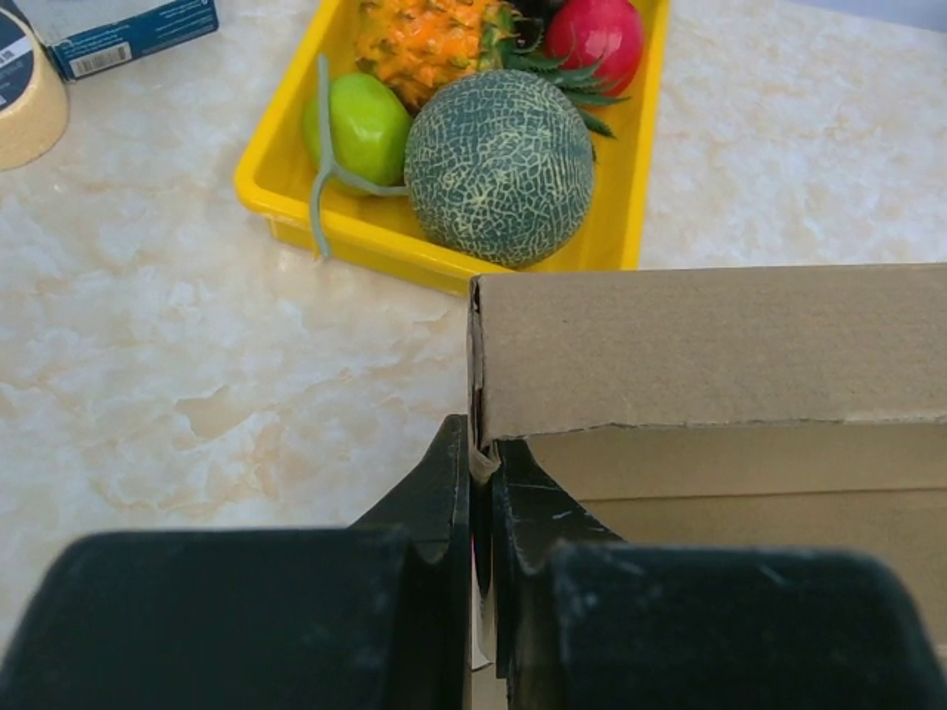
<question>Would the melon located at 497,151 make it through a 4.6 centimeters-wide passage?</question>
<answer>No.</answer>
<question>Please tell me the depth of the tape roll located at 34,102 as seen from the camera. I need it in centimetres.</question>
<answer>34.3</answer>
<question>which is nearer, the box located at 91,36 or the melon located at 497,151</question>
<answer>melon</answer>
